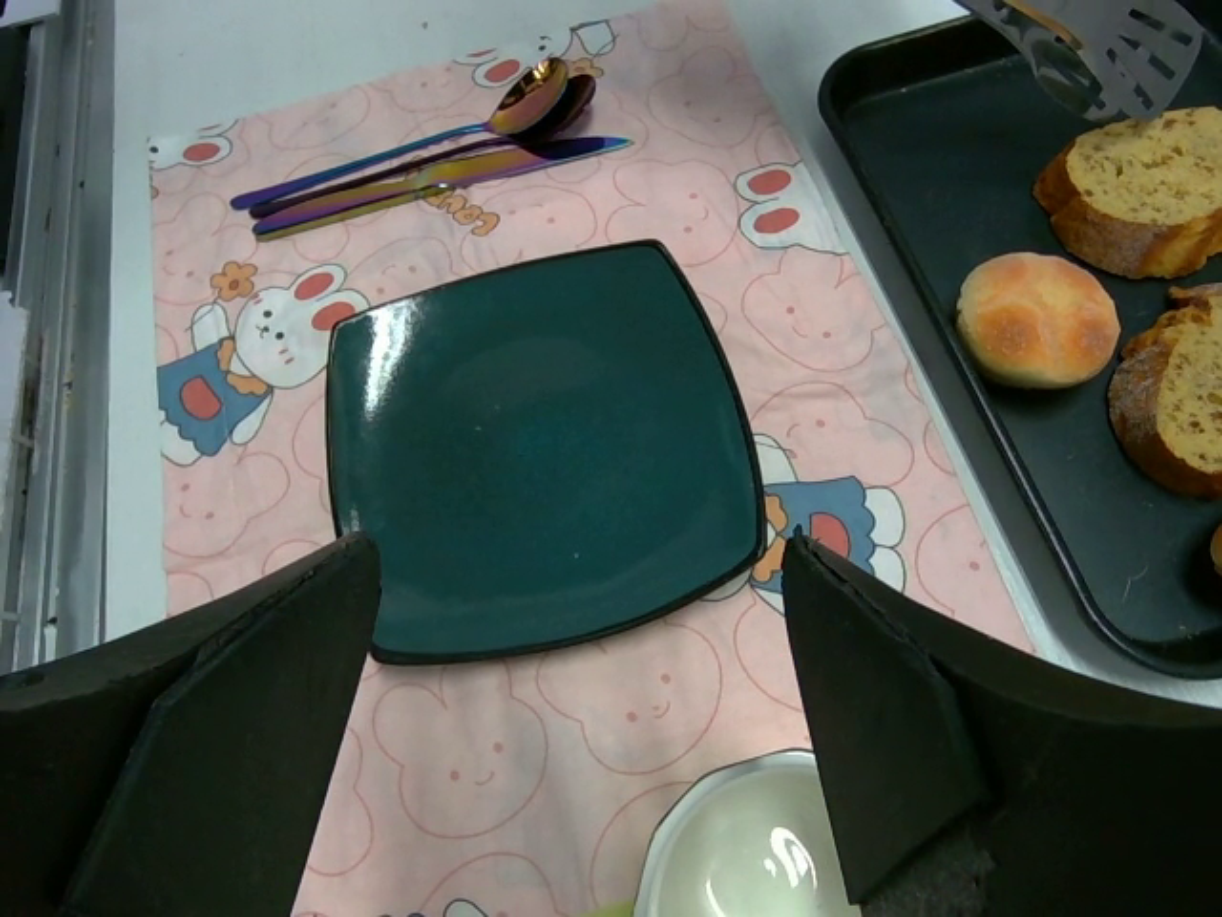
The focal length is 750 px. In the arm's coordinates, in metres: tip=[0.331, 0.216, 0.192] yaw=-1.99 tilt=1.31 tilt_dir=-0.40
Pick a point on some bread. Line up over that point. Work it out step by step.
Bread: pixel (1131, 195)
Spot straight below the gripper: (627, 682)
Error right in the picture ≈ 0.239 m
Error up in the picture ≈ 0.215 m
Picture right, in the arm's axes = (cos(yaw), sin(yaw)) = (cos(-1.99), sin(-1.99)) = (-0.407, -0.913)
Picture up, in the arm's axes = (-sin(yaw), cos(yaw)) = (0.913, -0.407)
Move = error right × picture right + error up × picture up = 0.239 × (-0.407, -0.913) + 0.215 × (0.913, -0.407) = (0.099, -0.306) m
Goal = tip + move = (0.331, 0.216) + (0.099, -0.306) = (0.430, -0.090) m
Length of the move = √(0.099² + (-0.306)²) = 0.322 m
Lined up to begin with (within 0.02 m)? 0.322 ≥ 0.02, so no
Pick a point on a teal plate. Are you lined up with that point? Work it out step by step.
Teal plate: pixel (541, 453)
Spot straight below the gripper: (627, 682)
Error right in the picture ≈ -0.037 m
Error up in the picture ≈ 0.096 m
Picture right, in the arm's axes = (cos(yaw), sin(yaw)) = (cos(-1.99), sin(-1.99)) = (-0.407, -0.913)
Picture up, in the arm's axes = (-sin(yaw), cos(yaw)) = (0.913, -0.407)
Move = error right × picture right + error up × picture up = -0.037 × (-0.407, -0.913) + 0.096 × (0.913, -0.407) = (0.103, -0.005) m
Goal = tip + move = (0.331, 0.216) + (0.103, -0.005) = (0.434, 0.211) m
Length of the move = √(0.103² + (-0.005)²) = 0.103 m
Lined up (within 0.02 m)? 0.103 ≥ 0.02, so no
